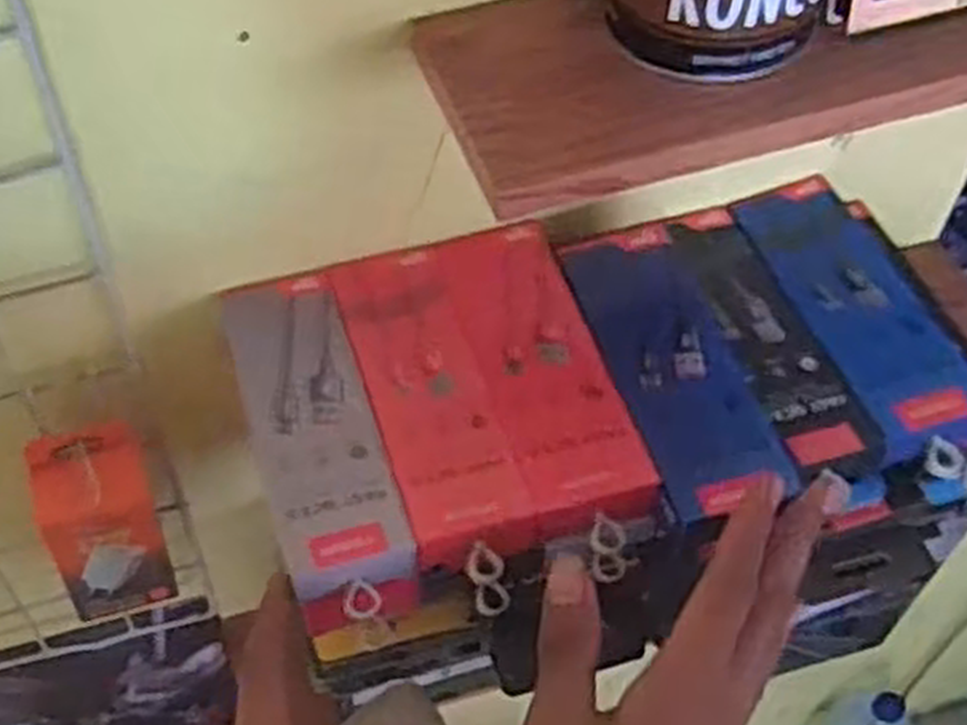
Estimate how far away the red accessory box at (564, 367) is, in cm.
48.7
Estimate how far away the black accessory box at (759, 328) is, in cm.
51.4
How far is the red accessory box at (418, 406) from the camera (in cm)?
48.3
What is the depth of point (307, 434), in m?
0.46
